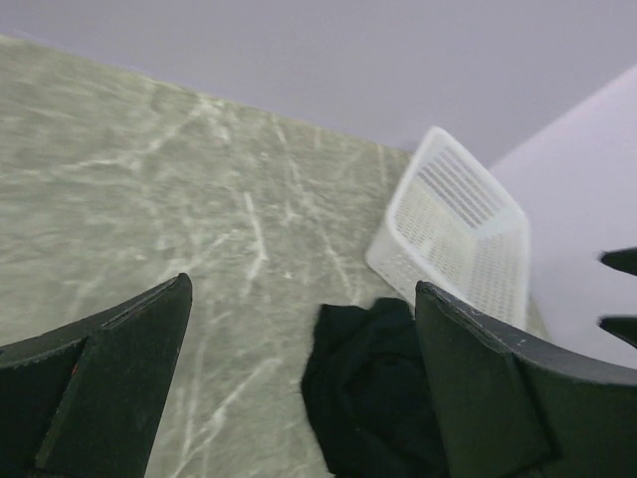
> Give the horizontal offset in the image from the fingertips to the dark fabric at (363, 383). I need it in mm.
With respect to the gripper tips, the lateral displacement of the dark fabric at (363, 383) is 55 millimeters to the right.
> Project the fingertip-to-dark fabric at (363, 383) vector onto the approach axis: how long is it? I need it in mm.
The fingertips would draw even with the dark fabric at (363, 383) after a forward move of 68 millimeters.
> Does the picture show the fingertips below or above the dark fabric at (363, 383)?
In the picture, the fingertips are above the dark fabric at (363, 383).
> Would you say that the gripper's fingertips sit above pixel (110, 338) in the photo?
Yes.
